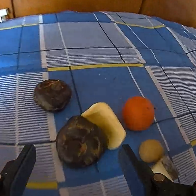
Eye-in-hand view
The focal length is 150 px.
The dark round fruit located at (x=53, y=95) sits 16.9 cm from the camera.
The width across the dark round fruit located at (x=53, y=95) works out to 4.2 cm.
